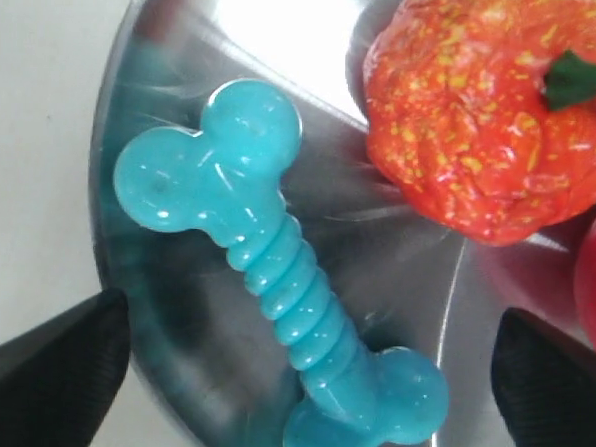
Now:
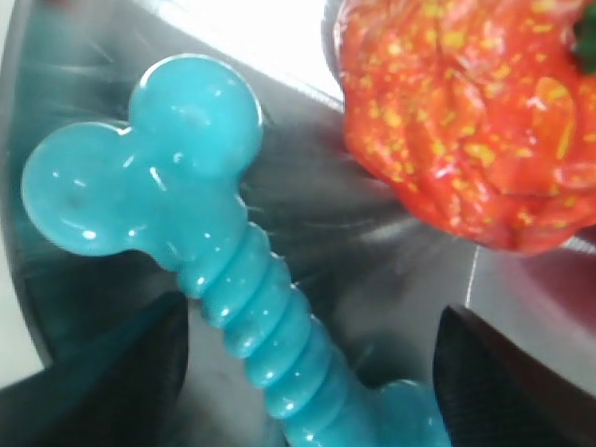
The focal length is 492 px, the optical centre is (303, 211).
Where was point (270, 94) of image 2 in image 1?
[304, 112]
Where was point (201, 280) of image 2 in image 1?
[247, 256]
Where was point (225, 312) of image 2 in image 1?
[264, 282]
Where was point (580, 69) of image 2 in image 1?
[547, 107]
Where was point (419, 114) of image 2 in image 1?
[429, 133]
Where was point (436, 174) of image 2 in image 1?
[438, 178]
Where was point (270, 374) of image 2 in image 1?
[295, 333]
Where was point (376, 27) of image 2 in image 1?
[401, 68]
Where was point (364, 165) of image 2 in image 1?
[382, 170]
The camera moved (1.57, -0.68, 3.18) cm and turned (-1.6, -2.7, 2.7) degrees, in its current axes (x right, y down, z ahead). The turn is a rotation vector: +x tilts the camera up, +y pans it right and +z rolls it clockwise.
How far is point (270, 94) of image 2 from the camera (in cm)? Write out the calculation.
Match in image 1: (304, 112)
Lens distortion: small
Without the rotation = (304, 112) rotated by (1.6, 2.7, -2.7) degrees = (322, 97)
Parallax in x = 322 - 270 = 52 px
Pixels from centre = 322 - 303 = 19 px
Depth = (focal length * move right - pixels from centre * move ahead) / parallax = (492 * 1.57 - 19 * 3.18) / 52 = (772.44 - 60.42) / 52 = 712.02 / 52 = 13.7 cm
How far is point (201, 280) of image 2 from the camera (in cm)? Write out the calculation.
Match in image 1: (247, 256)
Lens distortion: small
Without the rotation = (247, 256) rotated by (1.6, 2.7, -2.7) degrees = (272, 244)
Parallax in x = 272 - 201 = 71 px
Pixels from centre = 272 - 303 = -31 px
Depth = (focal length * move right - pixels from centre * move ahead) / parallax = (492 * 1.57 - (-31) * 3.18) / 71 = (772.44 - (-98.58)) / 71 = 871.02 / 71 = 12.3 cm
